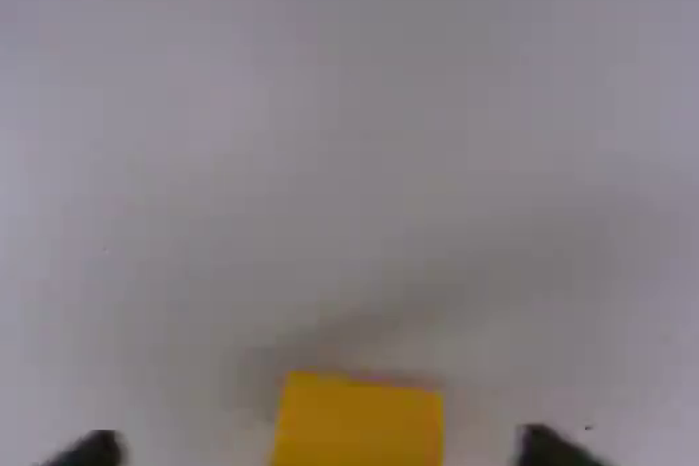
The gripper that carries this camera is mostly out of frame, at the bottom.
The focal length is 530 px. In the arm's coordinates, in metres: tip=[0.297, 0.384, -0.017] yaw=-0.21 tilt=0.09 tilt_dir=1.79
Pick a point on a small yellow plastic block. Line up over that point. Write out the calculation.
Small yellow plastic block: pixel (352, 453)
Where the gripper would land: (322, 457)
Error right in the image ≈ 0.006 m
Error up in the image ≈ 0.002 m
Image right, in the arm's axes = (cos(yaw), sin(yaw)) = (cos(-0.21), sin(-0.21)) = (0.978, -0.208)
Image up, in the arm's axes = (-sin(yaw), cos(yaw)) = (0.208, 0.978)
Move = error right * image right + error up * image up = 0.006 * (0.978, -0.208) + 0.002 * (0.208, 0.978) = (0.006, 0.001) m
New position = tip + move = (0.297, 0.384) + (0.006, 0.001) = (0.303, 0.385) m
Length of the move = sqrt(0.006^2 + 0.001^2) = 0.006 m
Lined up before the move (within 0.02 m)? 0.006 < 0.02, so yes
